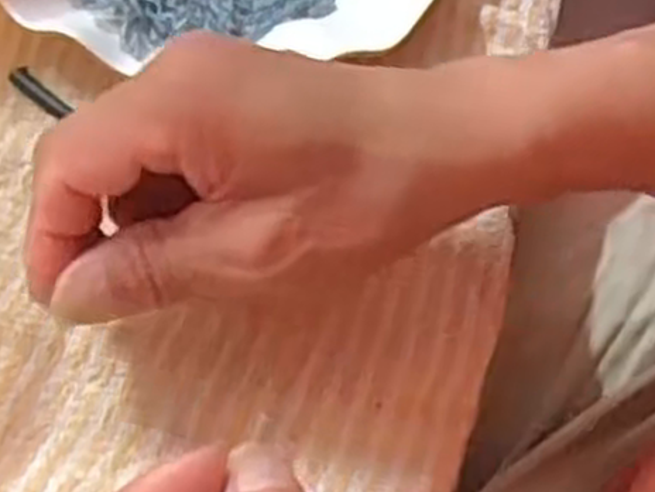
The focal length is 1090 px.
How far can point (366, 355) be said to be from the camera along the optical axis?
1.111 ft

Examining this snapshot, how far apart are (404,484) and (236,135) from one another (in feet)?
0.387

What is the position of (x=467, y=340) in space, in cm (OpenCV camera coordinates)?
(4.5, 3.0, 35.3)

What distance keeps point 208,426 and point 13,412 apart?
0.058 m

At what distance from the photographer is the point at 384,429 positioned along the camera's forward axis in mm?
329

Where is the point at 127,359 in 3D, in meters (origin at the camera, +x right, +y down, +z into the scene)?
(-0.061, 0.034, 0.336)

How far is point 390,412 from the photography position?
332mm

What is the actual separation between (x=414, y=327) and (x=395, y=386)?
2.1cm

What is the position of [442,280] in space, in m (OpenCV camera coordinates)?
(0.038, 0.011, 0.358)

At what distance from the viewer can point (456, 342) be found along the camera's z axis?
1.152 ft

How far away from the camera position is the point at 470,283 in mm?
362

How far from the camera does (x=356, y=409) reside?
33.0cm

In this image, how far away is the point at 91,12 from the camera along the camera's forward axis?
1.273ft

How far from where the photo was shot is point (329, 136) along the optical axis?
0.278 meters

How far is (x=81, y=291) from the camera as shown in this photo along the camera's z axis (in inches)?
11.64

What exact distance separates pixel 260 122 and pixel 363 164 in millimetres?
29

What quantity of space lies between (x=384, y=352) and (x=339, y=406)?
2.3 cm
